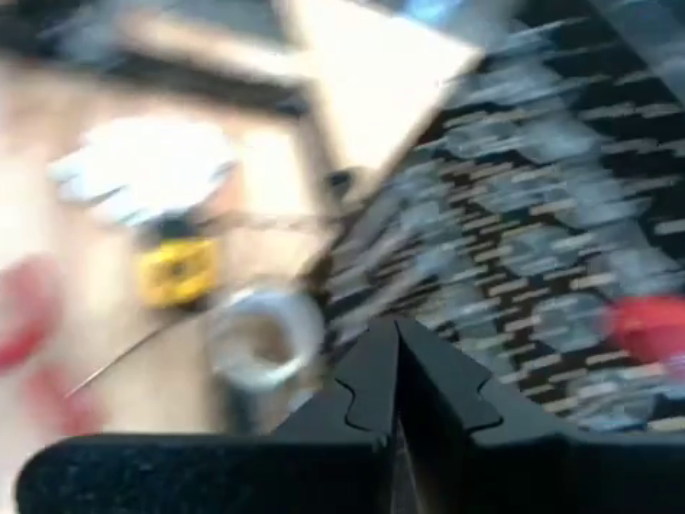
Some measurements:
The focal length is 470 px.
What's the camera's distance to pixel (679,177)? 22.1 centimetres.
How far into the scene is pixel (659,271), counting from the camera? 22.5 centimetres.
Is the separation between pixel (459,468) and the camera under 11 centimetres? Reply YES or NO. YES.
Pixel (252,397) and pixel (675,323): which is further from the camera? Pixel (252,397).
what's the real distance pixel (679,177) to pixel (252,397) 39.6 centimetres.
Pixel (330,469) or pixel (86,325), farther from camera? Pixel (86,325).
